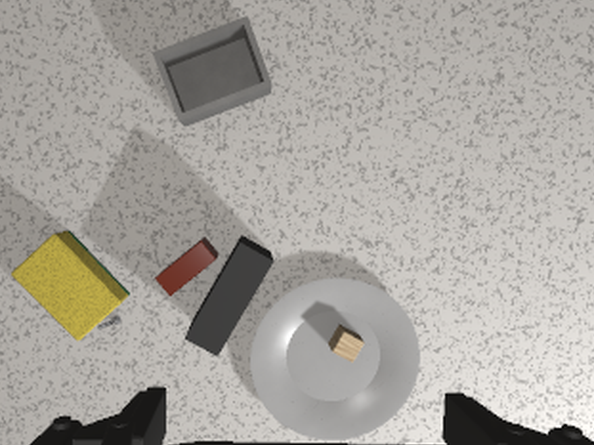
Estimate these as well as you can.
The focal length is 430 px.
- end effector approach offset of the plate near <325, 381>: 34.5 centimeters
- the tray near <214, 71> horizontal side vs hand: Left
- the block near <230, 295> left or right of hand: Left
